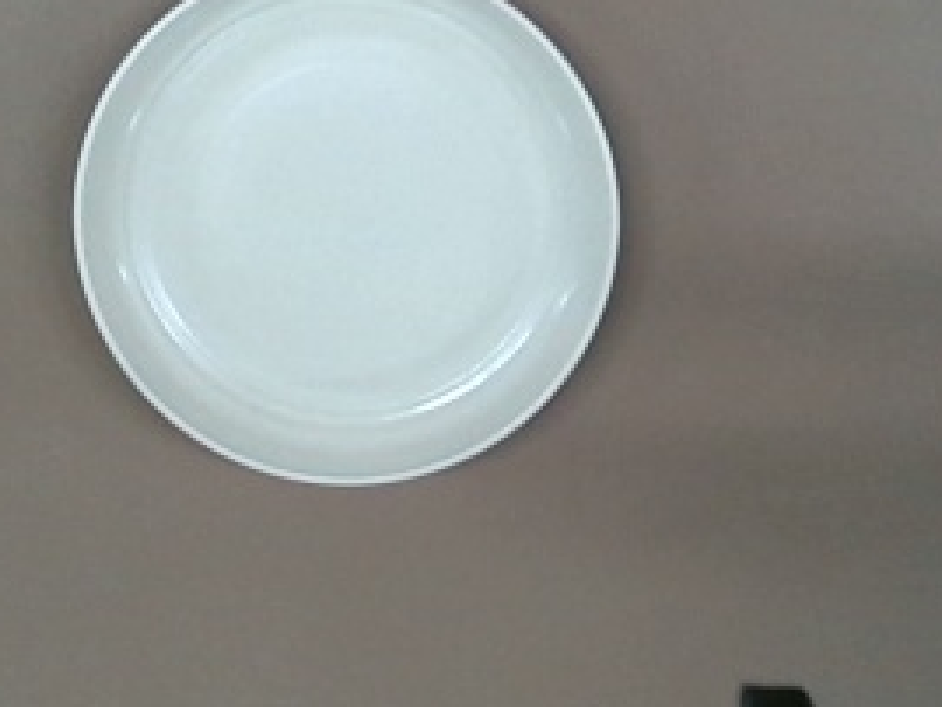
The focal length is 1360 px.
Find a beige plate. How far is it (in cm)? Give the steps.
Location: (351, 218)
Endpoints: (71, 218), (621, 218)
Size in the image = 621 - 71 = 550 px
True size: about 20.0 cm
Distance from the camera = focal length * true size / size in the image = 1360 * 20.0 / 550 = 49.5 cm
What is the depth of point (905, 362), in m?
0.53
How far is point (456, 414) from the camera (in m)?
0.52
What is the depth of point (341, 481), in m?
0.51
